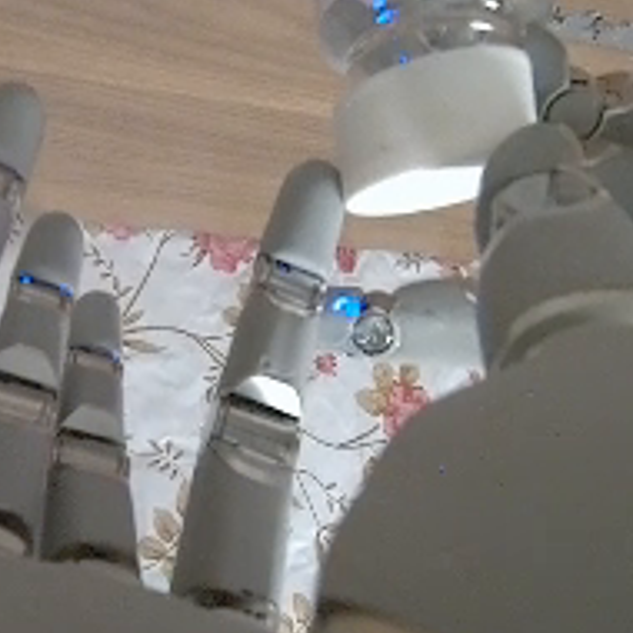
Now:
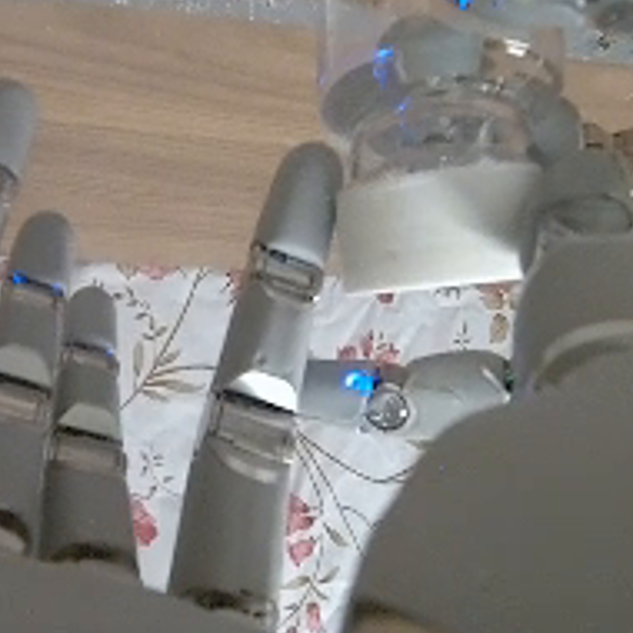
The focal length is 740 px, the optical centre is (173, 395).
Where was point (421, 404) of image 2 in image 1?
moved
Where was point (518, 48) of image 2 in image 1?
moved
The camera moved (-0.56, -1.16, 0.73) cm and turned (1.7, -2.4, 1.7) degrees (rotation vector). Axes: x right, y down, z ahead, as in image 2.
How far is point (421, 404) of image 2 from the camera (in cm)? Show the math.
In image 1: it moved, so can't triangulate
Depth by eye: about 17.2 cm
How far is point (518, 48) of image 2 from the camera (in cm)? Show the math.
In image 1: it moved, so can't triangulate
Depth by eye: about 12.5 cm
